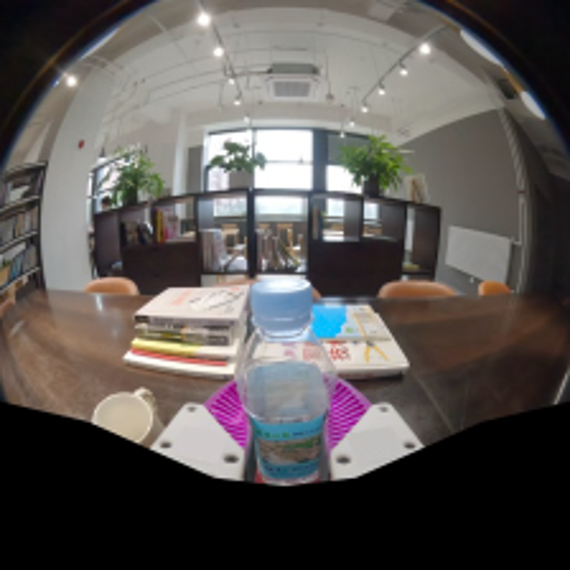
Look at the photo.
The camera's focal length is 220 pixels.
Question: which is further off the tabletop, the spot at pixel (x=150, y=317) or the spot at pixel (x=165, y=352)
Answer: spot at pixel (x=150, y=317)

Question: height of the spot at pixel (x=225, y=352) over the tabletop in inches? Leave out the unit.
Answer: 1.4

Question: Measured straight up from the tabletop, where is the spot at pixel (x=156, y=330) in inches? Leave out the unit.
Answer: 2.1

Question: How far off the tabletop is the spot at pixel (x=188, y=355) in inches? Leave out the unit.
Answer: 1.1

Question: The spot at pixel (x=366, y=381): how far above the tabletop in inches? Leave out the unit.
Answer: 0.0

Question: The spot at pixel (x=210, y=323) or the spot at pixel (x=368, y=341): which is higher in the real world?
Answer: spot at pixel (x=210, y=323)

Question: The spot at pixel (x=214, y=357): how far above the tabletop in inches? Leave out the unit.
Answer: 1.1

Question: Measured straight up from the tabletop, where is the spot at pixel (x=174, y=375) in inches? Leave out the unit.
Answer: 0.0

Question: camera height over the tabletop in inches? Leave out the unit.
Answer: 10.4

